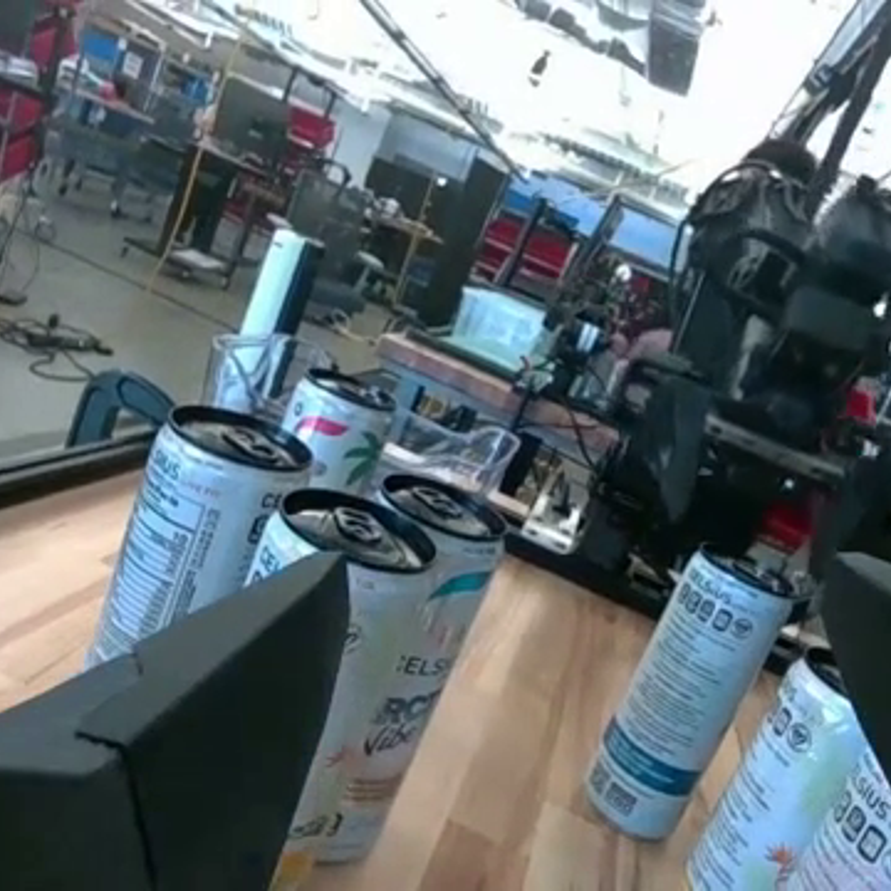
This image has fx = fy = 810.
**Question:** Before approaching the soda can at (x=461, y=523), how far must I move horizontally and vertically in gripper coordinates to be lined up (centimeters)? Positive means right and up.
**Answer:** [-3.6, -8.0]

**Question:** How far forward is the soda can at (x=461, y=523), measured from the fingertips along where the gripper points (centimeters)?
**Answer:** 19.4

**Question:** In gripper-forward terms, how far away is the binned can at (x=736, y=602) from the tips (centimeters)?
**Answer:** 25.1

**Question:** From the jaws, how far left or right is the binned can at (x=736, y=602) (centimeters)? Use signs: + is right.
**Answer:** +9.3

